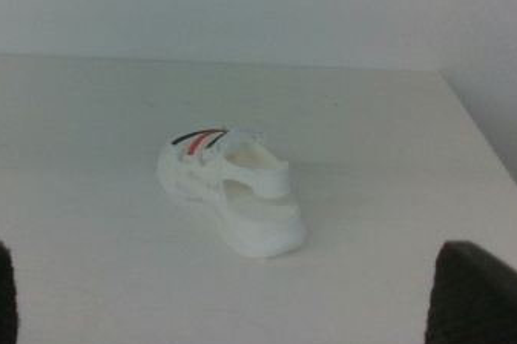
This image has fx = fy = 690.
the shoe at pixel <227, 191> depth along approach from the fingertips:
26.7 centimeters
